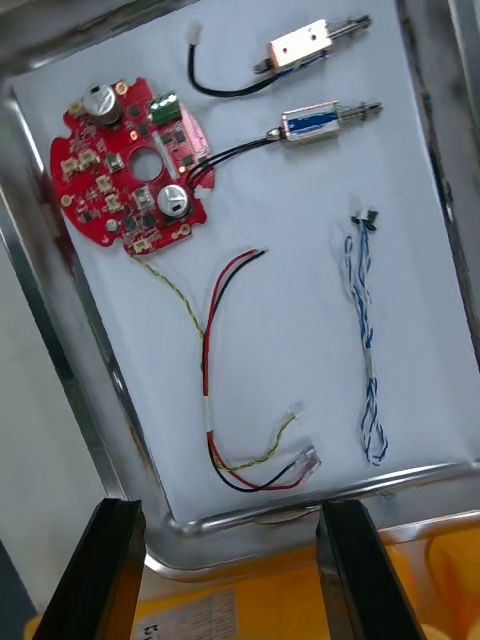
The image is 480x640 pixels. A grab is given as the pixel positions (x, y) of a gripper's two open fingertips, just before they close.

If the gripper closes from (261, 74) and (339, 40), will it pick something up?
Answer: Yes

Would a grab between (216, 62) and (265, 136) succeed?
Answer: No

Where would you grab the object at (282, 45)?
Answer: [[286, 18], [309, 88]]

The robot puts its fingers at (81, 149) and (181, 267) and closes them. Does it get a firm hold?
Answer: No

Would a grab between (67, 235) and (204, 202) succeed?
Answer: Yes

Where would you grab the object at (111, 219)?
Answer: [[65, 235], [202, 181]]

